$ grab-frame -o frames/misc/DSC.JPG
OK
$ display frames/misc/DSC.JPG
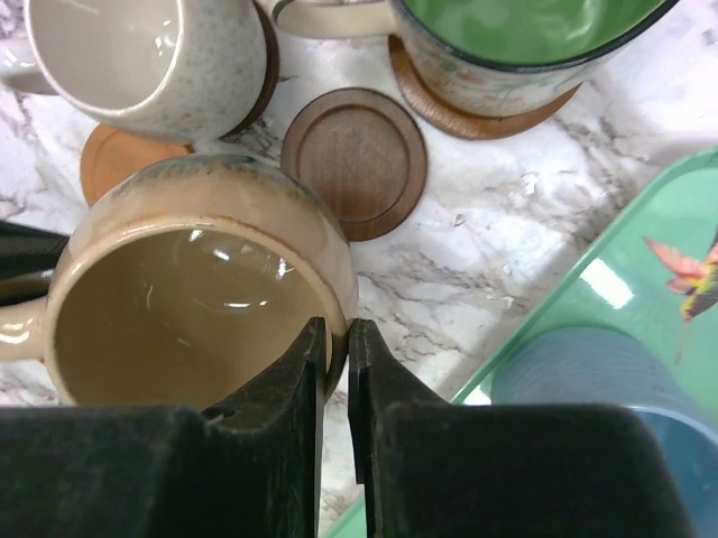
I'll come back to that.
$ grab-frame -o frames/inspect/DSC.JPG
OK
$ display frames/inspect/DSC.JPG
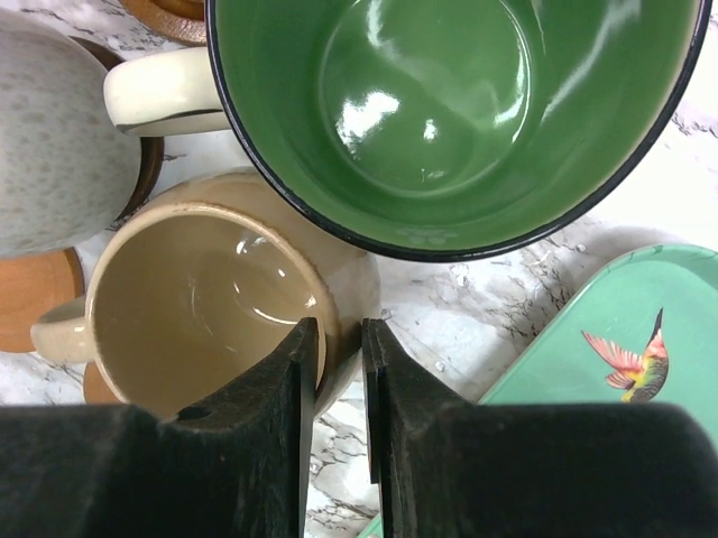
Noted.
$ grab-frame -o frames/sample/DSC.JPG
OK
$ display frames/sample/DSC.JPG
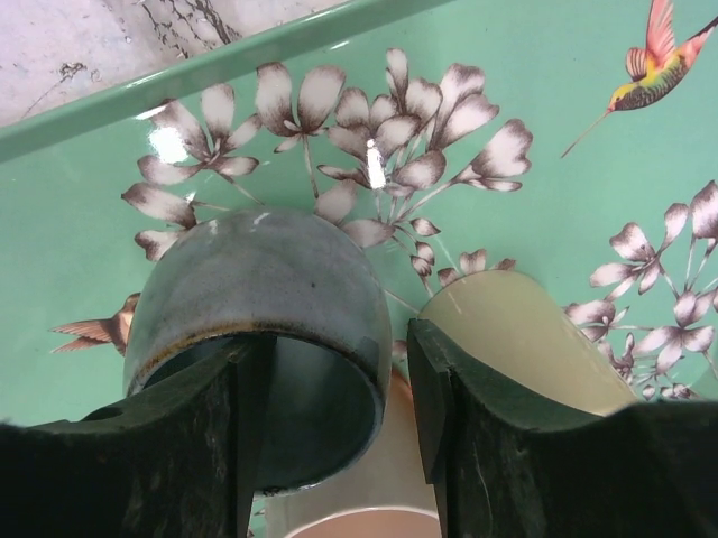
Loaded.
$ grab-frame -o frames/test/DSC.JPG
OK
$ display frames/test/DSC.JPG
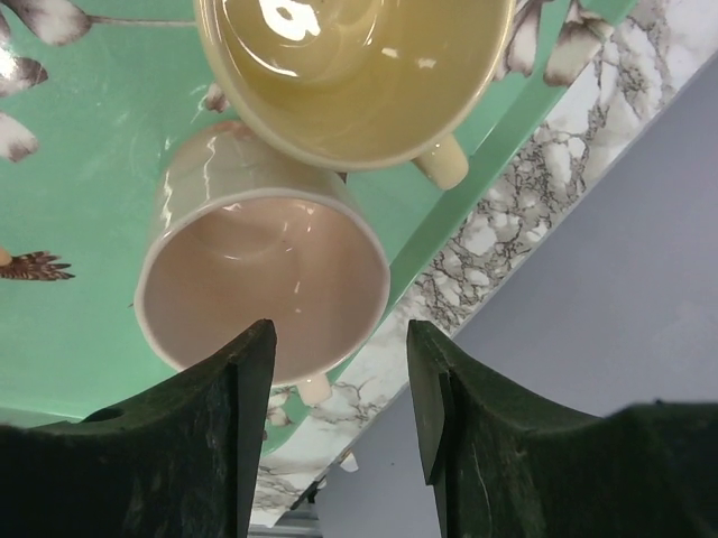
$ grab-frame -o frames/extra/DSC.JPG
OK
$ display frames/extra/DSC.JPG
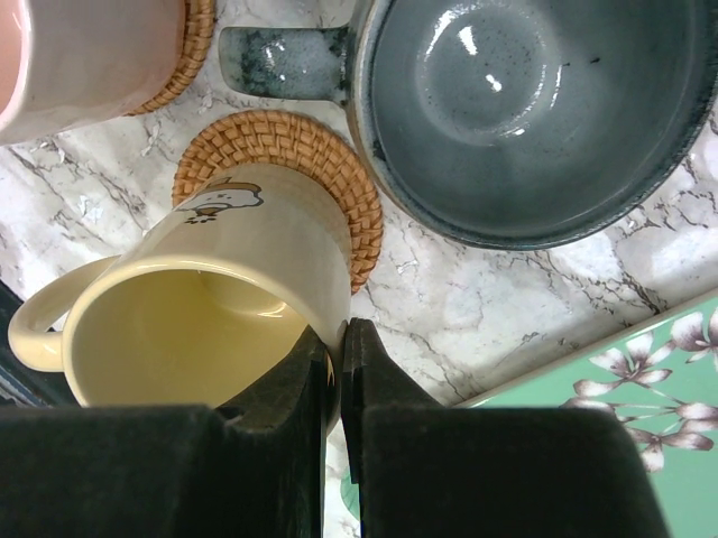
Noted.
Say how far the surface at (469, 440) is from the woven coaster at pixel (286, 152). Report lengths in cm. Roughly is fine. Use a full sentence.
A straight line from the surface at (469, 440) to the woven coaster at pixel (286, 152) would be 19cm long.
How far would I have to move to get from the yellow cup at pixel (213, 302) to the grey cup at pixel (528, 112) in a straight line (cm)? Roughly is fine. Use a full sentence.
The yellow cup at pixel (213, 302) and the grey cup at pixel (528, 112) are 16cm apart.
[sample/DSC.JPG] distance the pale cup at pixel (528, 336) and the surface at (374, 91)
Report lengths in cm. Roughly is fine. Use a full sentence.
The pale cup at pixel (528, 336) and the surface at (374, 91) are 12cm apart.
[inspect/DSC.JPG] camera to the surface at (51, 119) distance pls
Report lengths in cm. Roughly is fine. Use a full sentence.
Relative to the camera, the surface at (51, 119) sits at a depth of 15cm.
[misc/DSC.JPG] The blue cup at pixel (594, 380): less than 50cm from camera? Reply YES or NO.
YES
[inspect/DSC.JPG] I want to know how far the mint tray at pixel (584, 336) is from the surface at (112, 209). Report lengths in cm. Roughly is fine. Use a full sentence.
Between the mint tray at pixel (584, 336) and the surface at (112, 209), the distance is 23cm.
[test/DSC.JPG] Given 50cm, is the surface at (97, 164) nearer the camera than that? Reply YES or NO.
YES
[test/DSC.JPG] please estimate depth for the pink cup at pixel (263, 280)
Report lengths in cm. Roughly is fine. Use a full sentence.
The pink cup at pixel (263, 280) sits 23cm from the camera.
